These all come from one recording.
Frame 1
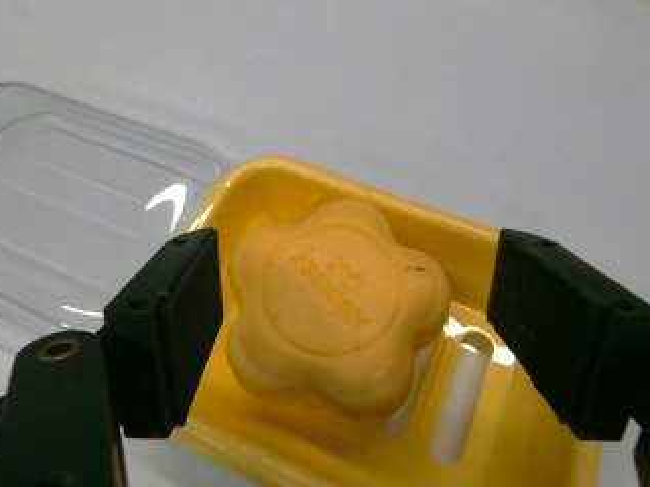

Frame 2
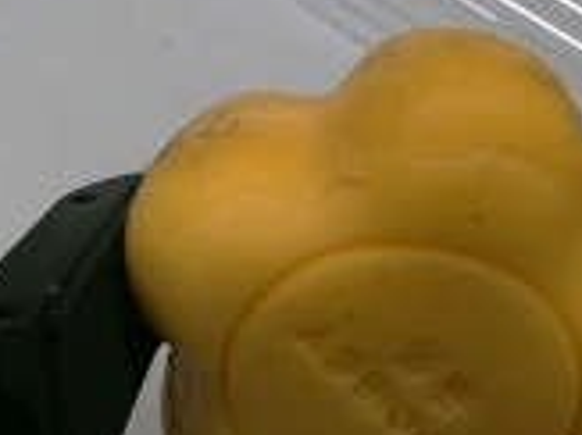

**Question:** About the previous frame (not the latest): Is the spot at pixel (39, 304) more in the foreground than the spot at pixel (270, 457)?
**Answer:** No.

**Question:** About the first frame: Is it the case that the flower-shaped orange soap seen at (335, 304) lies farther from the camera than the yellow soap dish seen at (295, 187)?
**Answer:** No.

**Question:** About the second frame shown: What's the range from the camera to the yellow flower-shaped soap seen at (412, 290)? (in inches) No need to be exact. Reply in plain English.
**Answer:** The camera is 3 inches from the yellow flower-shaped soap seen at (412, 290).

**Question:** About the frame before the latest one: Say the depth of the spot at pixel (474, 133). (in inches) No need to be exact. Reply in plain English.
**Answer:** I'd estimate 8 inches.

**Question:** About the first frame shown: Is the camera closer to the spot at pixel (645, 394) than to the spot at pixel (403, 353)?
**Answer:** Yes.

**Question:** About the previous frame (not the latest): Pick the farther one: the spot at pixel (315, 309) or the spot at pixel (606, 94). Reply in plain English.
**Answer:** I think the spot at pixel (606, 94).

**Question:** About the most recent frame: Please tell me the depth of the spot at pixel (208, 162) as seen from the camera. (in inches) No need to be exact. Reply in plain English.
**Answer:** I'd say 3 inches.

